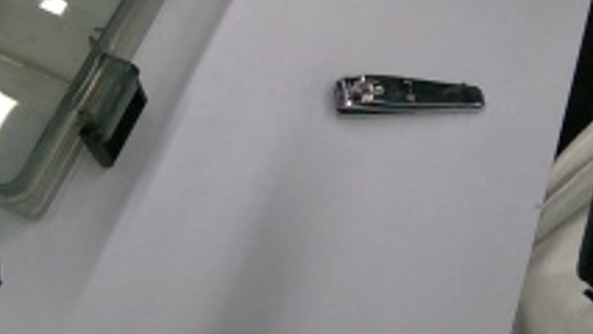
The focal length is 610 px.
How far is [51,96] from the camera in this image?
196 mm

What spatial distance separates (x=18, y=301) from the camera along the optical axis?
0.572 ft

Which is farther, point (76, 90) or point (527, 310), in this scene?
point (527, 310)

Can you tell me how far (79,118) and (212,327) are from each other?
0.07 m

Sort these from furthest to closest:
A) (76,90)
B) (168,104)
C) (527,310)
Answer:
(527,310), (168,104), (76,90)

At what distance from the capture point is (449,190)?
218 millimetres

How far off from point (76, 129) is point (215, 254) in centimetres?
6.0

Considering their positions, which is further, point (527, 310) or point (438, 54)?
point (527, 310)

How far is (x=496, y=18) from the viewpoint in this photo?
0.813ft

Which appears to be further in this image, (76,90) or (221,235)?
(221,235)

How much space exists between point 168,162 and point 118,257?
1.38 inches

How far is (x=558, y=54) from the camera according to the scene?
0.815 ft

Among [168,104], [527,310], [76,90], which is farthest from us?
[527,310]

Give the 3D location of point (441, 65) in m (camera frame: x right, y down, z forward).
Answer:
(0.055, -0.039, 0.235)

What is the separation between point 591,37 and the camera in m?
0.37

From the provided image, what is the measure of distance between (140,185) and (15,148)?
0.04m

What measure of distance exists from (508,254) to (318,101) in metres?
0.09

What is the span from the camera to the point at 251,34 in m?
0.22

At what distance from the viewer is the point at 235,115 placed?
0.687ft

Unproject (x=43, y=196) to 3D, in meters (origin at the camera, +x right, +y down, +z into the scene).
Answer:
(-0.076, 0.009, 0.175)

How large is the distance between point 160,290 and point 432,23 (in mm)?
145

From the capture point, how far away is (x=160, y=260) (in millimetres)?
188

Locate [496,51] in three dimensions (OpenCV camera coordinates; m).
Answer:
(0.078, -0.045, 0.243)
